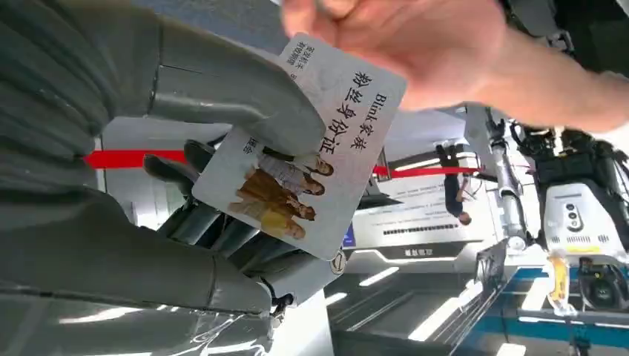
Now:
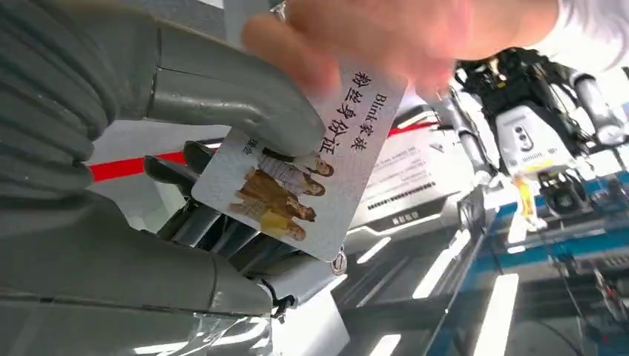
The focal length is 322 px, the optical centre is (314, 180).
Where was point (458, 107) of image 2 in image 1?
[508, 165]
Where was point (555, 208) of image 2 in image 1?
[590, 298]
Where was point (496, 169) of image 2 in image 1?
[533, 238]
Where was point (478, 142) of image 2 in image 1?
[521, 205]
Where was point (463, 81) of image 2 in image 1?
[520, 139]
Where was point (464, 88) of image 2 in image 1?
[520, 148]
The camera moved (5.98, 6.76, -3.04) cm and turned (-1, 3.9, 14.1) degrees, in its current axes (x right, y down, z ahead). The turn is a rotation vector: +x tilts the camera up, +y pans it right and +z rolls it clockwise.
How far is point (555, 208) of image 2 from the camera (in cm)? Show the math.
In image 1: (590, 298)
Lens distortion: small
With the camera's turn undone = (590, 298) rotated by (1, -3.9, -14.1) degrees = (571, 222)
Shift in x = 571 - 555 = 16 px
Pixels from centre = 571 - 314 = 257 px
Depth = (focal length × move right - pixels from centre × move ahead) / shift = (322 × 5.98 - 257 × (-3.04)) / 16 = (1925.56 - (-781.28)) / 16 = 2706.84 / 16 = 169.2 cm
